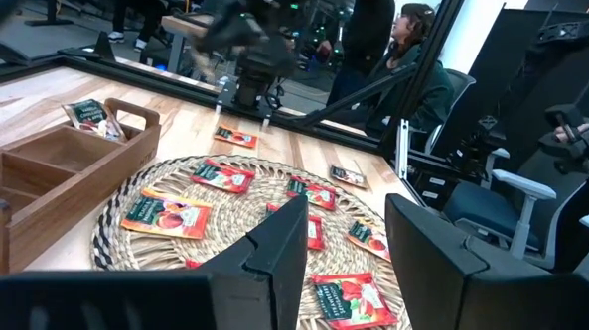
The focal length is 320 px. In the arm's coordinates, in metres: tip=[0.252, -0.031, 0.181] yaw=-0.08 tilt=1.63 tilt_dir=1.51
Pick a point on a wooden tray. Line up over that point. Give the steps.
Wooden tray: at (63, 184)
Going straight down, the gripper lands: below the picture
Offset right in the picture ≈ -0.198 m
Offset up in the picture ≈ 0.151 m
Picture right, in the arm's axes = (cos(yaw), sin(yaw)) = (cos(-0.08), sin(-0.08)) = (0.997, -0.080)
Picture up, in the arm's axes = (-sin(yaw), cos(yaw)) = (0.080, 0.997)
Move = offset right · picture right + offset up · picture up = -0.198 · (0.997, -0.080) + 0.151 · (0.080, 0.997) = (-0.185, 0.166) m
Goal = tip + move = (0.252, -0.031) + (-0.185, 0.166) = (0.067, 0.135) m
Length of the move = √((-0.185)² + 0.166²) = 0.249 m
Lined up to begin with (within 0.02 m)? 0.249 ≥ 0.02, so no
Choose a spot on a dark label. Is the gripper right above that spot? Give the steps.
Dark label: at (336, 306)
Going straight down, the gripper lands: below the picture
Offset right in the picture ≈ 0.065 m
Offset up in the picture ≈ 0.154 m
Picture right, in the arm's axes = (cos(yaw), sin(yaw)) = (cos(-0.08), sin(-0.08)) = (0.997, -0.080)
Picture up, in the arm's axes = (-sin(yaw), cos(yaw)) = (0.080, 0.997)
Move = offset right · picture right + offset up · picture up = 0.065 · (0.997, -0.080) + 0.154 · (0.080, 0.997) = (0.077, 0.148) m
Goal = tip + move = (0.252, -0.031) + (0.077, 0.148) = (0.329, 0.117) m
Length of the move = √(0.077² + 0.148²) = 0.167 m
Lined up (within 0.02 m)? 0.167 ≥ 0.02, so no
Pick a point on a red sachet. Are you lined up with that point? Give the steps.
Red sachet: at (321, 195)
Going straight down, the gripper lands: below the picture
Offset right in the picture ≈ 0.042 m
Offset up in the picture ≈ 0.360 m
Picture right, in the arm's axes = (cos(yaw), sin(yaw)) = (cos(-0.08), sin(-0.08)) = (0.997, -0.080)
Picture up, in the arm's axes = (-sin(yaw), cos(yaw)) = (0.080, 0.997)
Move = offset right · picture right + offset up · picture up = 0.042 · (0.997, -0.080) + 0.360 · (0.080, 0.997) = (0.071, 0.356) m
Goal = tip + move = (0.252, -0.031) + (0.071, 0.356) = (0.323, 0.325) m
Length of the move = √(0.071² + 0.356²) = 0.363 m
Lined up (within 0.02 m)? 0.363 ≥ 0.02, so no
